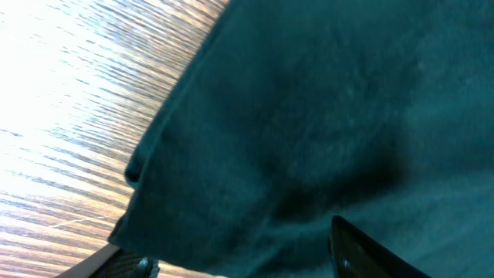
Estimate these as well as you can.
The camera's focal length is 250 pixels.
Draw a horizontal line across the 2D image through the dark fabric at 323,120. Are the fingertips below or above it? Below
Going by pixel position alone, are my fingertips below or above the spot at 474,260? Above
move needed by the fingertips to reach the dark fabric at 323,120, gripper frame Right: 29 mm, up: 37 mm, forward: 18 mm
